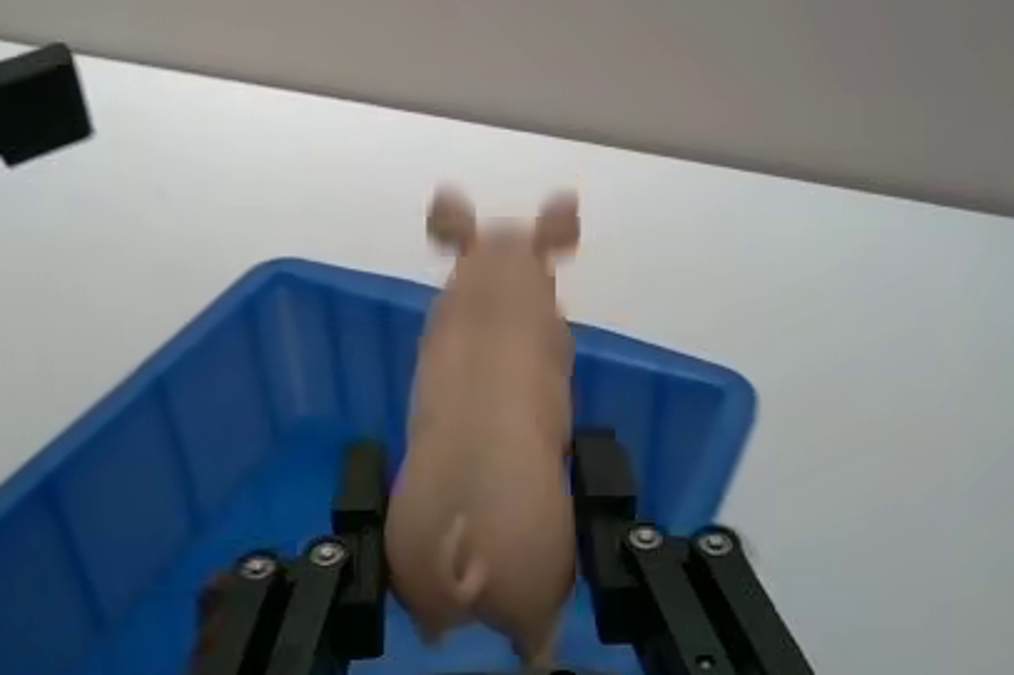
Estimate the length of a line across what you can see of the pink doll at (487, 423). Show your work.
Physical size ~ 2.6 cm
Endpoints: (408, 423), (568, 425)
Apparent size = sqrt((568 - 408)**2 + (425 - 423)**2) = 160 px
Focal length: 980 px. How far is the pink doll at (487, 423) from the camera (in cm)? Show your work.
Distance from the camera = focal length * physical size / apparent size = 980 * 2.6 / 160 = 15.9 cm
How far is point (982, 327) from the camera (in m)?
0.416
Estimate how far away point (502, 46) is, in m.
0.576
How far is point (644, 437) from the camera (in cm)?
30.9
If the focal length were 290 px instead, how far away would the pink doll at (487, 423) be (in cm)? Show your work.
Distance from the camera = focal length * physical size / apparent size = 290 * 2.6 / 160 = 4.7 cm
